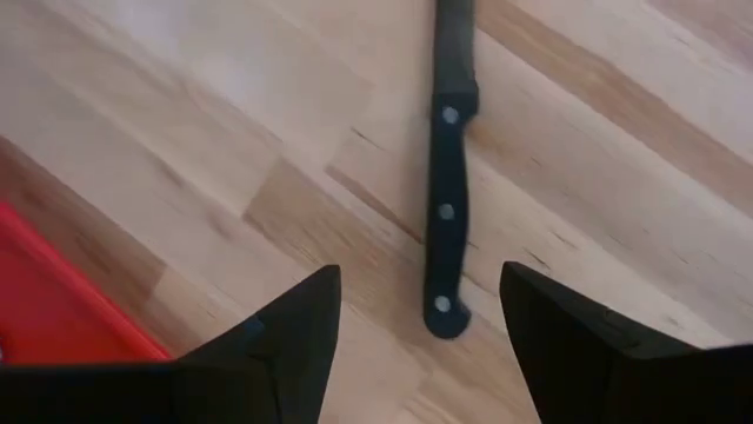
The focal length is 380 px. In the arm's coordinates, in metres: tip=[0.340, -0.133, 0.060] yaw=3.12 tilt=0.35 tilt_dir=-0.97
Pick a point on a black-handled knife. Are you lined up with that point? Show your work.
Black-handled knife: pixel (455, 88)
Where the gripper would land: (436, 244)
Offset right in the image ~ 0.008 m
Offset up in the image ~ 0.067 m
Image right, in the arm's axes = (cos(yaw), sin(yaw)) = (cos(3.12), sin(3.12)) = (-1.000, 0.022)
Image up, in the arm's axes = (-sin(yaw), cos(yaw)) = (-0.022, -1.000)
Move = offset right * image right + offset up * image up = 0.008 * (-1.000, 0.022) + 0.067 * (-0.022, -1.000) = (-0.009, -0.067) m
Goal = tip + move = (0.340, -0.133) + (-0.009, -0.067) = (0.331, -0.200) m
Distance to move = sqrt((-0.009)**2 + (-0.067)**2) = 0.068 m
Lined up (within 0.02 m)? 0.068 >= 0.02, so no
